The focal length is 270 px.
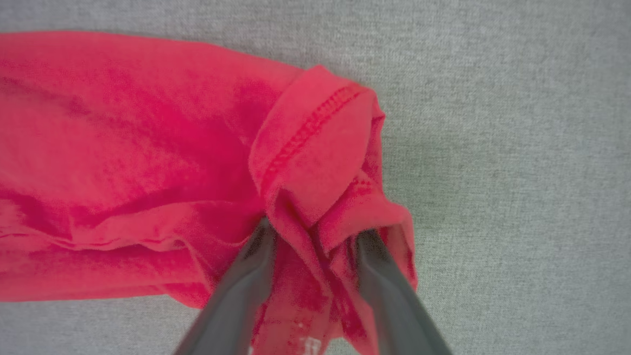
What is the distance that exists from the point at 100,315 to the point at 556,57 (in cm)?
26.7

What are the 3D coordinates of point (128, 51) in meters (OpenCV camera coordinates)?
(-0.082, -0.055, 0.113)

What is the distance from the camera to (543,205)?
0.130m

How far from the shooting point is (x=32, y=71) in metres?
0.113

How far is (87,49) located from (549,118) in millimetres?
212

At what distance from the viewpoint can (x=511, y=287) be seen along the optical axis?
0.139 m

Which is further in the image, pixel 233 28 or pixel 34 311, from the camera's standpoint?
pixel 34 311

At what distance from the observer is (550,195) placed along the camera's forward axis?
0.130 metres

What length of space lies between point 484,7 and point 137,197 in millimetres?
182

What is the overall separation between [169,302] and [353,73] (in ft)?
0.493

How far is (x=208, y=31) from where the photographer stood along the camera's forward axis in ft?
0.369

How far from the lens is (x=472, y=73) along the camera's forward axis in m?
0.119

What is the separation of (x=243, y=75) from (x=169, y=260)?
0.316ft

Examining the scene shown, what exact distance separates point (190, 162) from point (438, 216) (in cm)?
12.1

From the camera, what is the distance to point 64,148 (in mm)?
121

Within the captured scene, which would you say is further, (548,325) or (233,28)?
(548,325)

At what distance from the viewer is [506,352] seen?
14.8 centimetres

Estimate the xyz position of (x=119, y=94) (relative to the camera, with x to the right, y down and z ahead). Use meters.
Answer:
(-0.088, -0.037, 0.116)

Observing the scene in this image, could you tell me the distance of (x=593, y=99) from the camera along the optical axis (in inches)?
4.83

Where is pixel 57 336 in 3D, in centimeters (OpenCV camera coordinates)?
(-15.3, 9.4, 14.8)
